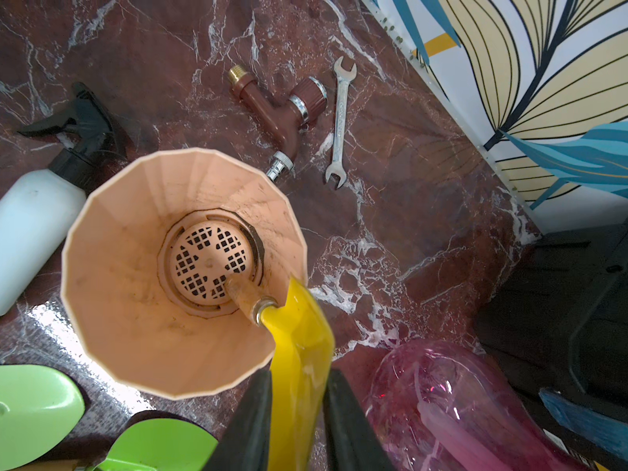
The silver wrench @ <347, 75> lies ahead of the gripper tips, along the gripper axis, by 0.301 m.
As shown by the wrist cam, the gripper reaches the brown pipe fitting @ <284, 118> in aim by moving up.
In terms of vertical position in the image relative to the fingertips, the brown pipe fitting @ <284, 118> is further up.
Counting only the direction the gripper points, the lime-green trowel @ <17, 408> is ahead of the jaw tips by 0.077 m.
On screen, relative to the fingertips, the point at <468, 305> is higher.
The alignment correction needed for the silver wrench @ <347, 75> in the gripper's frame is 0.057 m right and 0.102 m up.
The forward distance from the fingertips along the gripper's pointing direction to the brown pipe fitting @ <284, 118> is 0.238 m.
